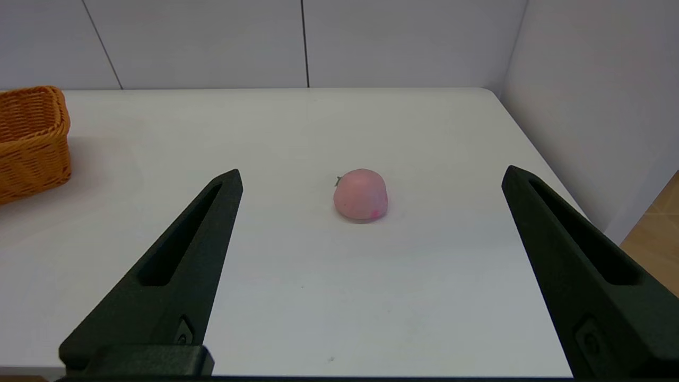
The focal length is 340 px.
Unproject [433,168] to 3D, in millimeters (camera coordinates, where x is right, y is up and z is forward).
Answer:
(134, 35, 491)

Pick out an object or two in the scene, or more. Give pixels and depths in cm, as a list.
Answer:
- peach [360,194]: 38.2 cm
- basket [32,138]: 42.0 cm
- counter [318,297]: 32.8 cm

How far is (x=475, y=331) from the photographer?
0.298m

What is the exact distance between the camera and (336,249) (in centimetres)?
37.5

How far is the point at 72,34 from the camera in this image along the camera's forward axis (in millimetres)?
670

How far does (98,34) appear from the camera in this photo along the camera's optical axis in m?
0.667

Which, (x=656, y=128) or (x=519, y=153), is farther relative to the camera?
(x=519, y=153)

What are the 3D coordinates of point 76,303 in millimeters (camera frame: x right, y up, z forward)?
(-254, -106, 327)

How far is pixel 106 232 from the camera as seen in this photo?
15.84 inches

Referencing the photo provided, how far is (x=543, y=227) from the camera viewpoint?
0.320 ft

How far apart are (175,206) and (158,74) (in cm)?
42.6

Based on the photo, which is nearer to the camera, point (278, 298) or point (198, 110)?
point (278, 298)

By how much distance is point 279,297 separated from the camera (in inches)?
12.95

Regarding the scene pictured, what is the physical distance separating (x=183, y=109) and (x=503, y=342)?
651 mm

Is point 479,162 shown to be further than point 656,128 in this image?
Yes

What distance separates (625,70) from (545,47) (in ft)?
0.612

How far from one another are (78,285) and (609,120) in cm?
63.3

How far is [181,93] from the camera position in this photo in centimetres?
73.2
